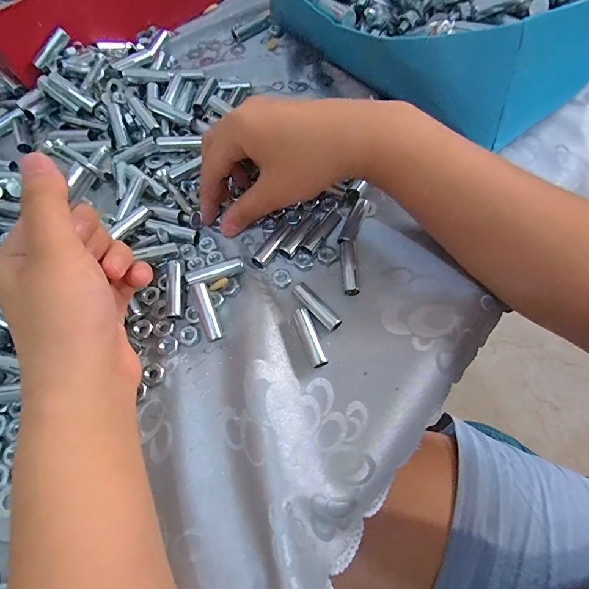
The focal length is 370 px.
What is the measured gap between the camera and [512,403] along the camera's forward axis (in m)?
0.946

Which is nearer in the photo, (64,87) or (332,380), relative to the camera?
(332,380)

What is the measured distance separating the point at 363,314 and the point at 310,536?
5.24 inches

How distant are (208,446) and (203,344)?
0.209 ft

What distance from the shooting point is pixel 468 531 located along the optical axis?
0.917 ft

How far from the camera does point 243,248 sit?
0.896 feet

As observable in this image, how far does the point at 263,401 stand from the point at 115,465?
0.083m

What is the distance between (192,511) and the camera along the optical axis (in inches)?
8.05

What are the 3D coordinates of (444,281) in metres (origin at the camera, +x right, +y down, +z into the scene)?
(0.105, -0.009, 0.257)

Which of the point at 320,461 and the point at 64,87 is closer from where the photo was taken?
the point at 320,461

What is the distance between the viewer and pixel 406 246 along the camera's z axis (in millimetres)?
272

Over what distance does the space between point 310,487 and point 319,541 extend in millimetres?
29

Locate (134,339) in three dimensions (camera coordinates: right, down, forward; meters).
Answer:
(-0.107, 0.030, 0.245)

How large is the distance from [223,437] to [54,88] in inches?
12.63

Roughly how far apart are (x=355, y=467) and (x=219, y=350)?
11.0 cm

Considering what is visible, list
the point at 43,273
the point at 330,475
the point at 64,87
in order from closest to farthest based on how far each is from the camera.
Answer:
the point at 43,273
the point at 330,475
the point at 64,87

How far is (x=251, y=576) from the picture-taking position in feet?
0.624

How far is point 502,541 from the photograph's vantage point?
277 millimetres

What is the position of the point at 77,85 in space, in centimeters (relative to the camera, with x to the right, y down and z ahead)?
(-19.1, -18.4, 32.4)

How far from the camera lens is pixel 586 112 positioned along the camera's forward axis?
32.5cm

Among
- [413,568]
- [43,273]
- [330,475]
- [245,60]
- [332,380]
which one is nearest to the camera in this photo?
[43,273]

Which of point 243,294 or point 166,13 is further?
point 166,13

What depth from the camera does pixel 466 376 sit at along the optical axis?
3.196ft
